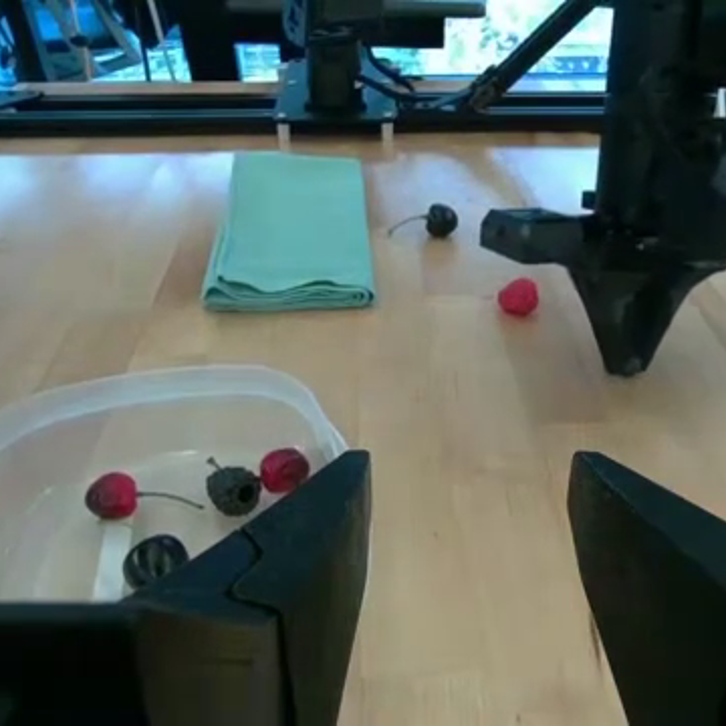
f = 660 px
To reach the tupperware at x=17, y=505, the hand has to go left.
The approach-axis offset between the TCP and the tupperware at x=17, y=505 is 16.8 centimeters.
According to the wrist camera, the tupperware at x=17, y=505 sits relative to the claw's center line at 10.8 centimeters down.
